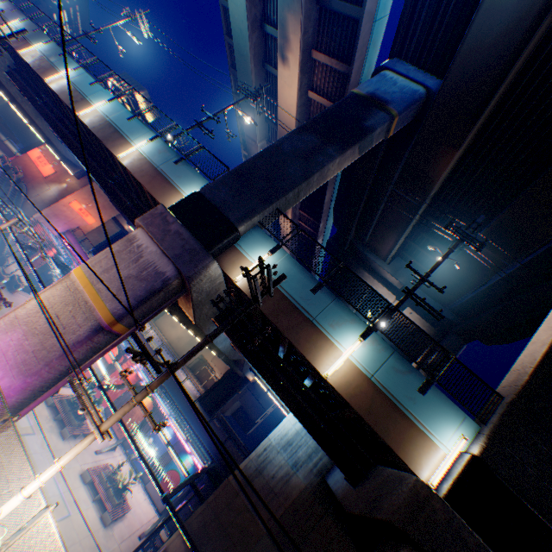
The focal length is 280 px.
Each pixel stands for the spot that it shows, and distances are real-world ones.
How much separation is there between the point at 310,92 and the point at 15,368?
2408 centimetres

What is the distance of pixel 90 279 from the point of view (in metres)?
10.7

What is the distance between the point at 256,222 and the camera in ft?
40.7

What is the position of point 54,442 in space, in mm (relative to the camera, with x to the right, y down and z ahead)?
(-16094, 12078, 20078)

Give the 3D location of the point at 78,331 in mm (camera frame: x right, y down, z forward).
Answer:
(-7065, 1986, 9852)

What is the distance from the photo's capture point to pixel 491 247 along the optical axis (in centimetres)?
1812

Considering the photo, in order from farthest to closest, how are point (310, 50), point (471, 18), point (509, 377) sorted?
point (310, 50)
point (471, 18)
point (509, 377)

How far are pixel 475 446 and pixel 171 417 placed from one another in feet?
67.1

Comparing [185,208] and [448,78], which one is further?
[448,78]

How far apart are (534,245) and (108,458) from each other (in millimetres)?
35221

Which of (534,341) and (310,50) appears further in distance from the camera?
(310,50)

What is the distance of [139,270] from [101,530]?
1944 centimetres

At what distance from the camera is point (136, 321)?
571 cm

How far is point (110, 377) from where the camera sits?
97.1ft

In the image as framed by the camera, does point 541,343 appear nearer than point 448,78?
Yes

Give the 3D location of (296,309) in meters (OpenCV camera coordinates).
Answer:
(0.79, 1.29, 10.74)

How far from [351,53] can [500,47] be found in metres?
8.67

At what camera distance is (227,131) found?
63.0 ft

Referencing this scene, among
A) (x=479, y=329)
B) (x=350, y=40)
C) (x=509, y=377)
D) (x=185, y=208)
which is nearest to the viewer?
(x=509, y=377)

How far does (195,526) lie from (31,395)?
37.2 feet

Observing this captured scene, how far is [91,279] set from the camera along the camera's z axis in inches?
422

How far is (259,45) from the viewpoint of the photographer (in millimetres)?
22031

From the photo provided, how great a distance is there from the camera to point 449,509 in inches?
286
